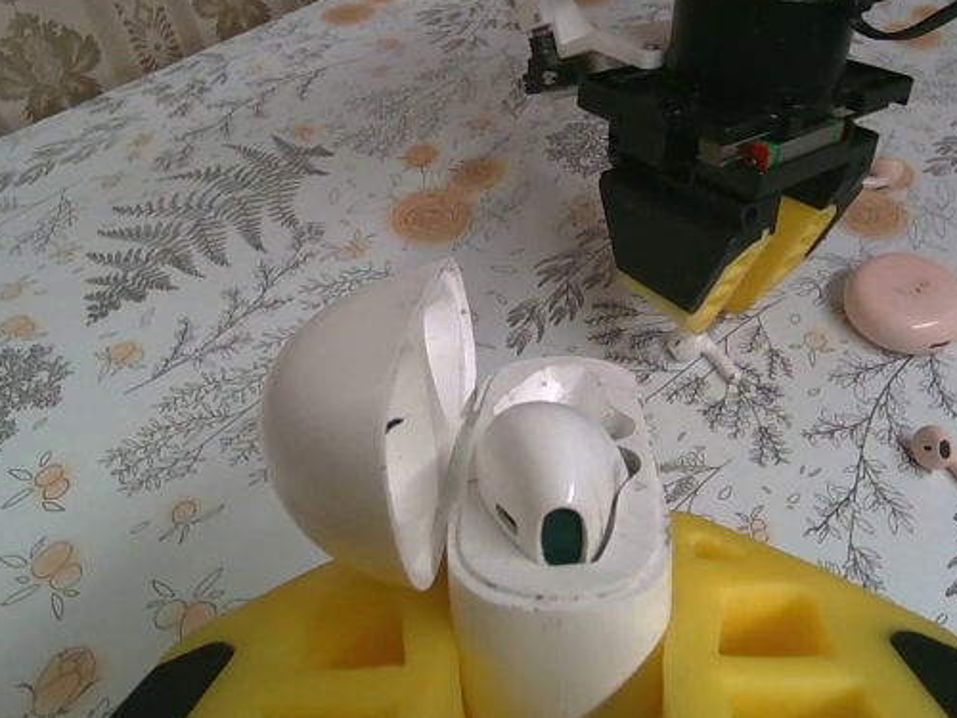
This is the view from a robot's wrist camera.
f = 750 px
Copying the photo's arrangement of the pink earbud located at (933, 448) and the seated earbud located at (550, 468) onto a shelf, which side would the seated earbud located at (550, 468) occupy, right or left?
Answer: Left
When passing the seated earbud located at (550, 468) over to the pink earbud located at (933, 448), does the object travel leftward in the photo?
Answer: No
